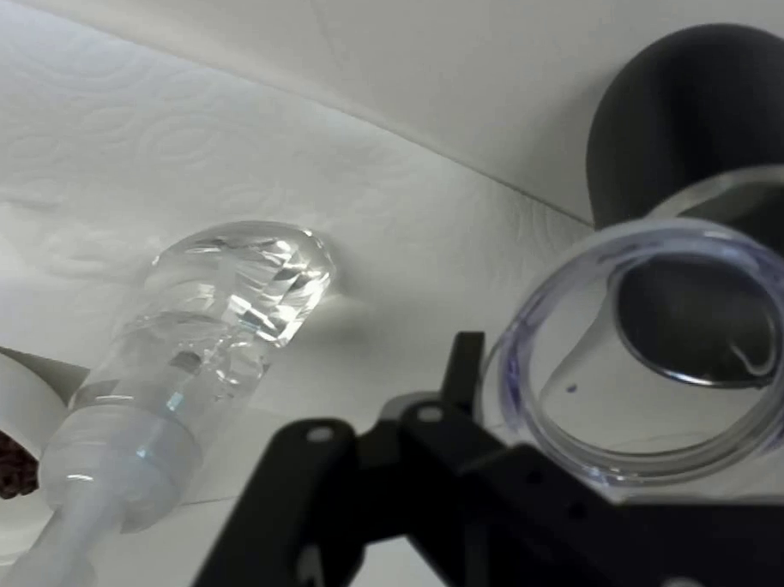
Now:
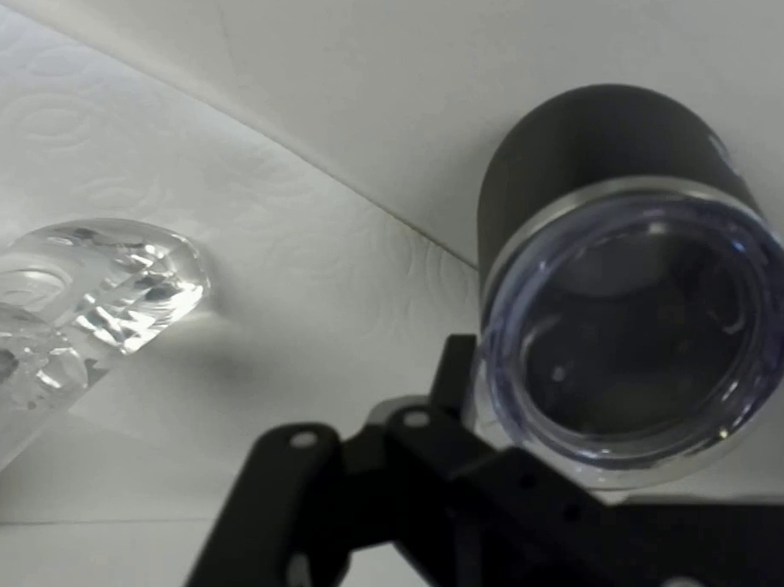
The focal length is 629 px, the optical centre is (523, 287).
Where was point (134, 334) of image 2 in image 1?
[287, 325]
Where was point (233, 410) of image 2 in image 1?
[367, 381]
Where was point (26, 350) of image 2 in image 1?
[206, 350]
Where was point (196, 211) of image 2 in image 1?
[318, 204]
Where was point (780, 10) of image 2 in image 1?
out of view
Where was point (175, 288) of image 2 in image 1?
[307, 277]
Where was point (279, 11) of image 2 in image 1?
[375, 2]
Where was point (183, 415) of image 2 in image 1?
[323, 390]
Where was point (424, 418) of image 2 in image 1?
on the gripper
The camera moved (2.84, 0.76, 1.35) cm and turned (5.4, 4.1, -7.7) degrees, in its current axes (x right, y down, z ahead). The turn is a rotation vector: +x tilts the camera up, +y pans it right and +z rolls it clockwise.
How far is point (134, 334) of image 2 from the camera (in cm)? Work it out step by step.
In image 1: (287, 325)
Lens distortion: small
Without the rotation = (287, 325) rotated by (-5.4, -4.1, 7.7) degrees = (225, 350)
Disparity in x = 225 - 134 = 91 px
Pixels from centre = 225 - 523 = -298 px
Depth = (focal length * move right - pixels from centre * move ahead) / disparity = (629 * 2.84 - (-298) * 1.35) / 91 = (1786.36 - (-402.3)) / 91 = 2188.66 / 91 = 24.1 cm
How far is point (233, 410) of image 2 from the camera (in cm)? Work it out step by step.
In image 1: (367, 381)
Lens distortion: small
Without the rotation = (367, 381) rotated by (-5.4, -4.1, 7.7) degrees = (299, 419)
Disparity in x = 299 - 233 = 66 px
Pixels from centre = 299 - 523 = -224 px
Depth = (focal length * move right - pixels from centre * move ahead) / disparity = (629 * 2.84 - (-224) * 1.35) / 66 = (1786.36 - (-302.4)) / 66 = 2088.76 / 66 = 31.6 cm
